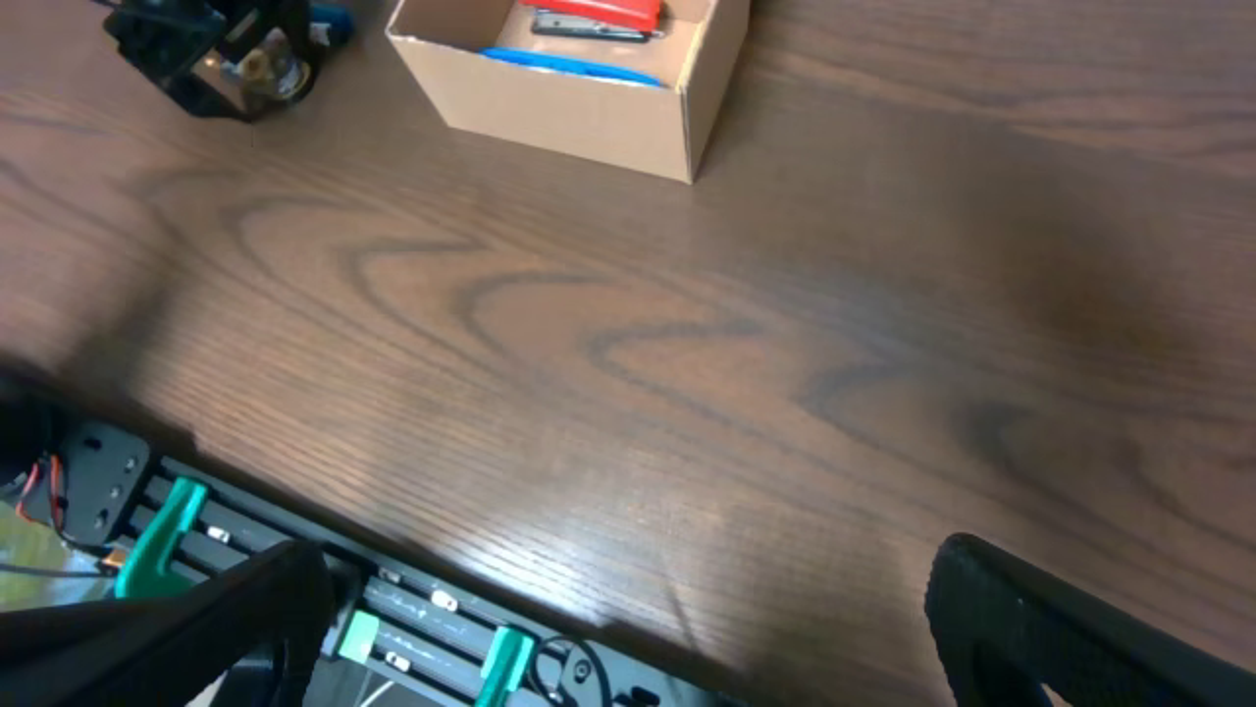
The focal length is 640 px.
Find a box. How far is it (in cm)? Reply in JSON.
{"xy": [621, 124], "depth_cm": 39.0}
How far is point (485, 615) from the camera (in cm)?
35.9
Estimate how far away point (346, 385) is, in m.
0.43
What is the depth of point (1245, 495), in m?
0.34
